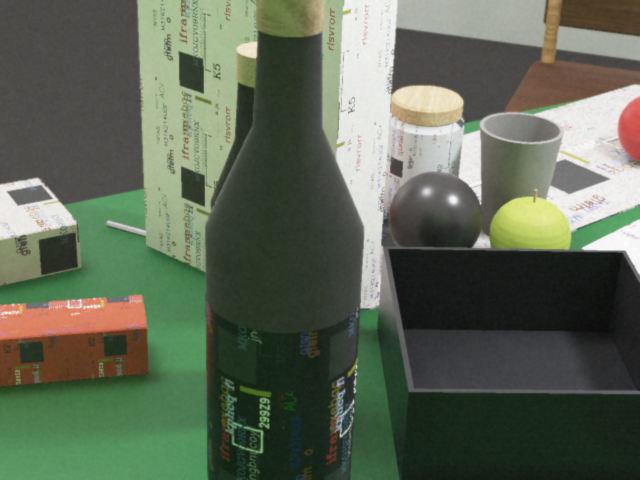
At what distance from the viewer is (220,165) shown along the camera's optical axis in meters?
0.85

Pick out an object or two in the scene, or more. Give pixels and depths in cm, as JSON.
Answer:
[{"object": "cup", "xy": [515, 159], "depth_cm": 92.0}, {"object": "jar", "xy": [422, 135], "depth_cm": 93.3}]

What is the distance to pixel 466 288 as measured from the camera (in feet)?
2.69

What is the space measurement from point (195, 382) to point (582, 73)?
1877 mm

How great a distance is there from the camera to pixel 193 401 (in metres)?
0.75

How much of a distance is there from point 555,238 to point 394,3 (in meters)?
0.23

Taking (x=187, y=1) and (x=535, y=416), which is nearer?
(x=535, y=416)

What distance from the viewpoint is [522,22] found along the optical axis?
13.540ft

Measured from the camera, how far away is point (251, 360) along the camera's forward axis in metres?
0.56

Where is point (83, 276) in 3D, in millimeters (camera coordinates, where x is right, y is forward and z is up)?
(-178, 891, -28)

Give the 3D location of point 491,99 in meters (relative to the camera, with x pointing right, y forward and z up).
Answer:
(0.530, 3.651, 0.434)

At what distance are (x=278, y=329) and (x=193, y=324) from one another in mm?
300

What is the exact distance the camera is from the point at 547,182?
94.2 centimetres

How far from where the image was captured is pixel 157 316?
84.3 centimetres

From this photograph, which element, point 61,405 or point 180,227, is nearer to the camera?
point 61,405

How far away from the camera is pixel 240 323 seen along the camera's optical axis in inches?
21.60

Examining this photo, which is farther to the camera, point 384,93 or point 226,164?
point 384,93

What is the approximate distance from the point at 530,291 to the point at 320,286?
321mm
